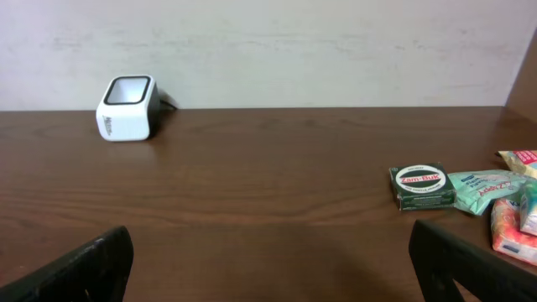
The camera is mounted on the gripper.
sideways offset of the packet at (482, 185) from fingertips ... 27.0 centimetres to the right
L/R offset from the fingertips to the dark green Zam-Buk box at (424, 190) ... 19.3 centimetres to the right
the dark green Zam-Buk box at (424, 190) ahead of fingertips along the approach axis ... 21.1 centimetres
